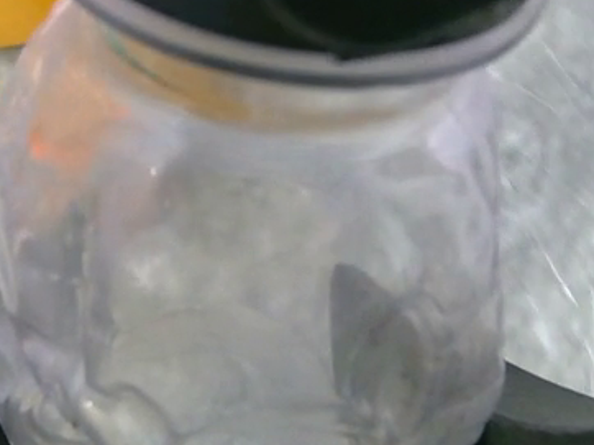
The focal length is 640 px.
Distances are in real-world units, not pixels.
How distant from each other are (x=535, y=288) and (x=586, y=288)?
3.0 cm

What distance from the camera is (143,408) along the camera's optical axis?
7.0 centimetres

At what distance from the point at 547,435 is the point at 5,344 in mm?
61

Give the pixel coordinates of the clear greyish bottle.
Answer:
[237,317]

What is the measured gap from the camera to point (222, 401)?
7.1cm

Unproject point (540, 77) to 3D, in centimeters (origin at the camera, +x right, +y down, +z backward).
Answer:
(15.1, -9.0, -41.1)

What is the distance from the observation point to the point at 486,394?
0.254 ft

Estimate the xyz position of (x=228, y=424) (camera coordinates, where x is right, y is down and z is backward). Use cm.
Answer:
(-0.8, 2.2, -7.1)

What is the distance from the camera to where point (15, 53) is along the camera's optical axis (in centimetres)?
35.0

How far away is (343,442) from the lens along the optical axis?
73 mm

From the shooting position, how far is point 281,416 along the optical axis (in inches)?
2.83

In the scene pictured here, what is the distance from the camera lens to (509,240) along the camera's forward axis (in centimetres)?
37.7

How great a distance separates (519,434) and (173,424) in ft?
0.115

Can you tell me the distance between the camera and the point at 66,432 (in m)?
0.073
